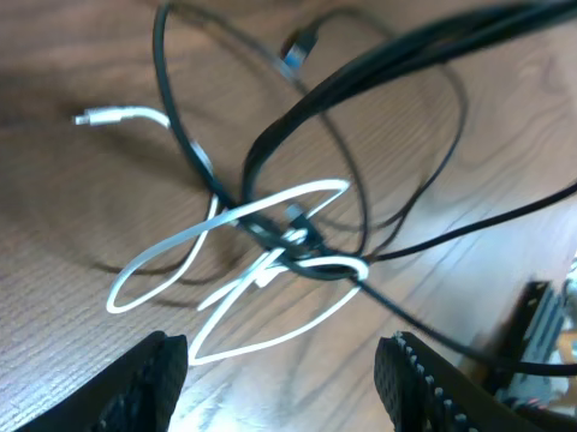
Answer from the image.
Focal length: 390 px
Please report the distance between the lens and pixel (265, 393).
Roughly 25.4 centimetres.
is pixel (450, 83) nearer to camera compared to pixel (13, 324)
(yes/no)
No
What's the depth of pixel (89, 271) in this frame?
I'd say 20.1 centimetres.
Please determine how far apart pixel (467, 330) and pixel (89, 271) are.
Close to 36.0 centimetres.
